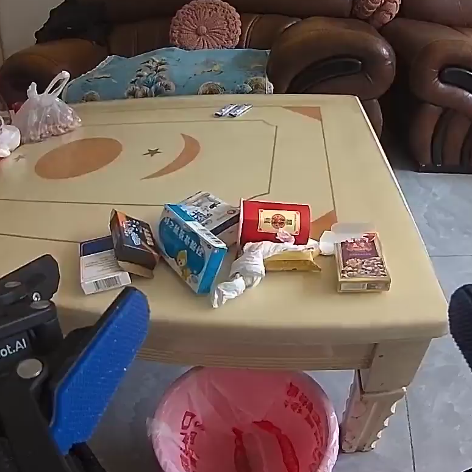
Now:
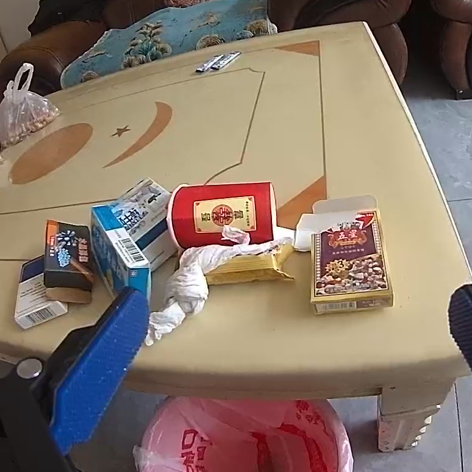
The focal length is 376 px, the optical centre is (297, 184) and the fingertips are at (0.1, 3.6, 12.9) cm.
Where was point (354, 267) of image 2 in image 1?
[365, 263]
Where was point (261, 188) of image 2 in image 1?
[302, 207]
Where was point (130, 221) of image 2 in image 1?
[198, 219]
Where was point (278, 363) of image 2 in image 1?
[312, 321]
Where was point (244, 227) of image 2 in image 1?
[291, 232]
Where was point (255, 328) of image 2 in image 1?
[294, 299]
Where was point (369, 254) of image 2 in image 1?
[374, 257]
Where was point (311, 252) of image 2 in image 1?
[335, 253]
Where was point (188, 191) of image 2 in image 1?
[250, 202]
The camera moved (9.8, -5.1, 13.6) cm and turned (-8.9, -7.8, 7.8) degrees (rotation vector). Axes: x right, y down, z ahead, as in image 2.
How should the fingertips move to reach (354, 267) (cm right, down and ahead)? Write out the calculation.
Match in image 1: (365, 263)
Lens distortion: small
Corrected for the turn = (365, 263) rotated by (8.9, 7.8, -7.8) degrees = (424, 192)
Disparity in y = 192 - 267 = -75 px
Pixels from centre = 192 - 184 = 8 px
Depth = (focal length * move down - pixels from centre * move ahead) / disparity = (376 * (-5.1) - 8 * 13.6) / (-75) = (-1917.6 - 108.8) / (-75) = -2026.4 / (-75) = 27.0 cm
Right of the camera = (x - centre x) * depth / focal length = (354 - 297) * 27.0 / 376 = 4.1 cm
Down from the camera = (y - centre y) * depth / focal length = (267 - 184) * 27.0 / 376 = 6.0 cm
Offset = (right, down, depth) - fingertips = (4.1, 6.0, 27.0) - (0.1, 3.6, 12.9) = (4.0, 2.4, 14.1) cm
Would the fingertips close on that exact spot? no
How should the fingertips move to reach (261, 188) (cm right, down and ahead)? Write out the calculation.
Match in image 1: (302, 207)
Lens distortion: small
Corrected for the turn = (302, 207) rotated by (8.9, 7.8, -7.8) degrees = (353, 144)
Disparity in x = 353 - 261 = 92 px
Pixels from centre = 353 - 297 = 56 px
Depth = (focal length * move right - pixels from centre * move ahead) / disparity = (376 * 9.8 - 56 * 13.6) / 92 = (3684.8 - 761.6) / 92 = 2923.2 / 92 = 31.8 cm
Right of the camera = (x - centre x) * depth / focal length = (261 - 297) * 31.8 / 376 = -3.0 cm
Down from the camera = (y - centre y) * depth / focal length = (188 - 184) * 31.8 / 376 = 0.3 cm
Offset = (right, down, depth) - fingertips = (-3.0, 0.3, 31.8) - (0.1, 3.6, 12.9) = (-3.1, -3.3, 18.9) cm
Would the fingertips close on that exact spot? no
